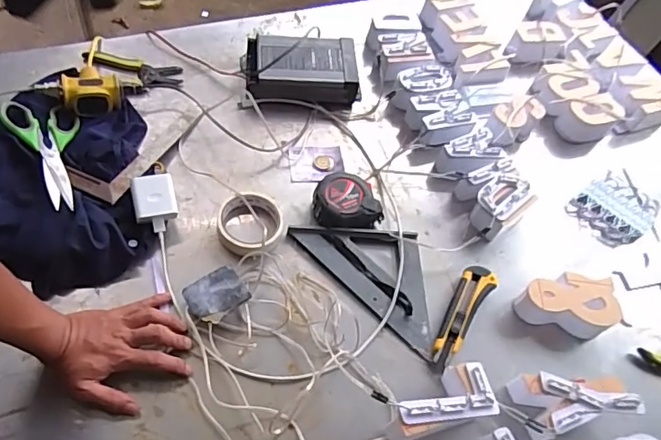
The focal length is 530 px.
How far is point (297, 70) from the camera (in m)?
0.836
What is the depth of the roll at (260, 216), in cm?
70.8
